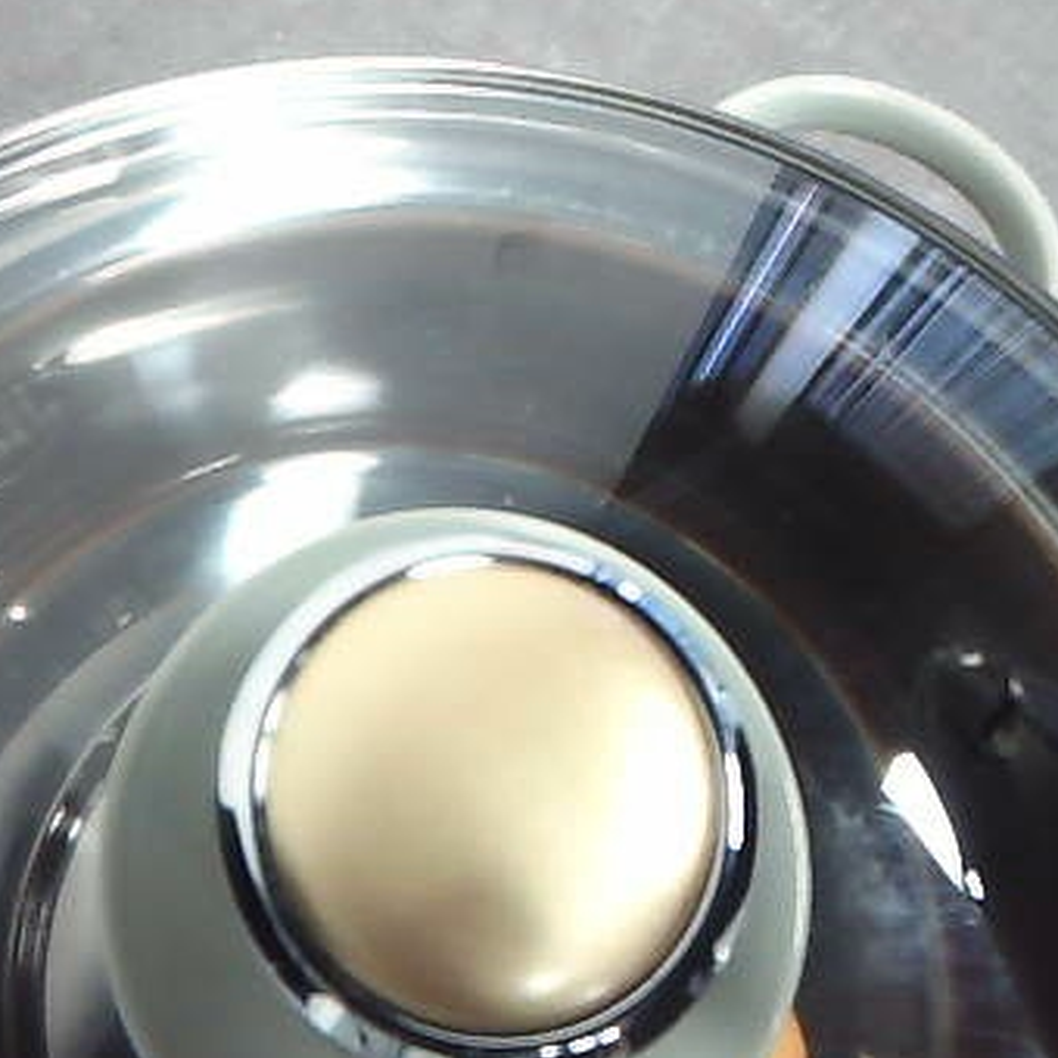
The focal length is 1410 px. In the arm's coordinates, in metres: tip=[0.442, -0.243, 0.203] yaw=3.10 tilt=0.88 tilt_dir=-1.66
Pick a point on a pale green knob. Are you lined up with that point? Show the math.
Pale green knob: at (471, 819)
Going straight down, the gripper lands at: (447, 691)
Error right in the image: about 0.002 m
Error up in the image: about -0.013 m
Image right, in the arm's axes = (cos(yaw), sin(yaw)) = (cos(3.10), sin(3.10)) = (-0.999, 0.042)
Image up, in the arm's axes = (-sin(yaw), cos(yaw)) = (-0.042, -0.999)
Move = error right * image right + error up * image up = 0.002 * (-0.999, 0.042) + (-0.013) * (-0.042, -0.999) = (-0.001, 0.013) m
Target = tip + move = (0.442, -0.243) + (-0.001, 0.013) = (0.441, -0.230) m
Length of the move = sqrt((-0.001)^2 + 0.013^2) = 0.013 m
Lined up (within 0.02 m)? 0.013 < 0.02, so yes
